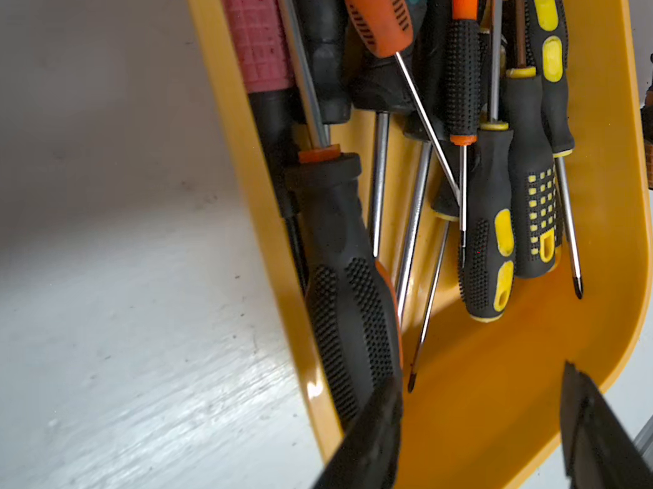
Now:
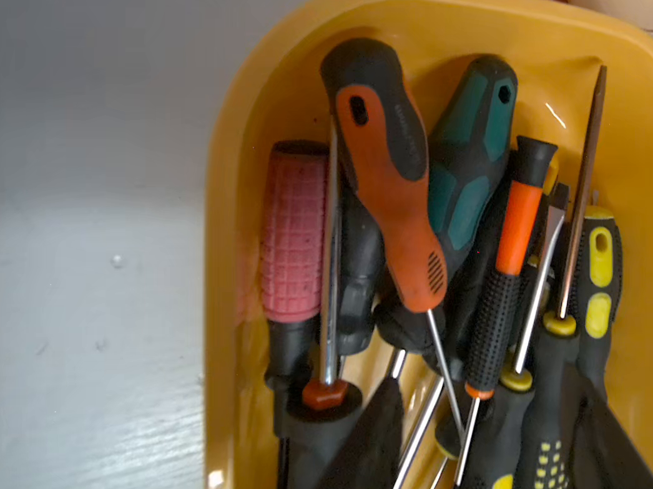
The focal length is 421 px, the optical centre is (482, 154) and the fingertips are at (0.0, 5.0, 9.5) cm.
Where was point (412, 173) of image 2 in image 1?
out of view
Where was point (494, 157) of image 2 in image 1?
out of view
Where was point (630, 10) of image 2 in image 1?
out of view
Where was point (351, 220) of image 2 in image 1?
out of view
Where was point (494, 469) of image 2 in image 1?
[492, 207]
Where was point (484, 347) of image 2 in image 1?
[459, 97]
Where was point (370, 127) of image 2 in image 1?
out of view
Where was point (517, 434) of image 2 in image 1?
[505, 171]
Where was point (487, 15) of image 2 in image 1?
out of view
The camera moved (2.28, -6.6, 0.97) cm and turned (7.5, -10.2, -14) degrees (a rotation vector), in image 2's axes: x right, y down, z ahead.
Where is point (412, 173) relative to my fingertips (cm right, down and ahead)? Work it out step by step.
Same point in image 1: out of view, so can't triangulate
Estimated depth ≈ 12.4 cm
Right of the camera = (x - centre x) · depth / focal length = (412 - 482) · 12.4 / 421 = -2.1 cm
Down from the camera = (y - centre y) · depth / focal length = (173 - 154) · 12.4 / 421 = 0.6 cm
From the fingertips = (right, down, depth) - fingertips = (-2.1, 0.6, 12.4) - (0.0, 5.0, 9.5) = (-2.1, -4.4, 2.9) cm
Between the fingers? no
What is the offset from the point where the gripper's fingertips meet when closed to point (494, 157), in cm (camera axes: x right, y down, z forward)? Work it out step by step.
Same point in image 1: out of view, so can't triangulate
Estimated depth ≈ 15.5 cm
Right of the camera = (x - centre x) · depth / focal length = (494 - 482) · 15.5 / 421 = 0.4 cm
Down from the camera = (y - centre y) · depth / focal length = (157 - 154) · 15.5 / 421 = 0.1 cm
From the fingertips = (right, down, depth) - fingertips = (0.4, 0.1, 15.5) - (0.0, 5.0, 9.5) = (0.4, -4.9, 6.0) cm
Between the fingers? no
